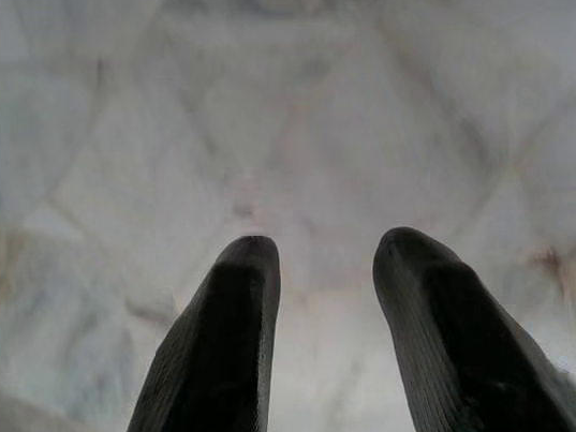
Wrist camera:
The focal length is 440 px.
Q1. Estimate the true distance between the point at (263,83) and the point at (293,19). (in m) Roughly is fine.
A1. Looks like 0.13 m.

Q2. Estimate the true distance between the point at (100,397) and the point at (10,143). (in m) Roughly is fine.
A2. Looks like 0.54 m.

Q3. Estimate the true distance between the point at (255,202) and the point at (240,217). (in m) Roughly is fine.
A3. Looks like 0.04 m.

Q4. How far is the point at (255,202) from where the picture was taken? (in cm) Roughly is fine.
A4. Somewhere near 74 cm.

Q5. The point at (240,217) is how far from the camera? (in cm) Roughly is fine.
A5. Approximately 75 cm.

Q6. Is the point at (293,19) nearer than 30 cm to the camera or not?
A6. No

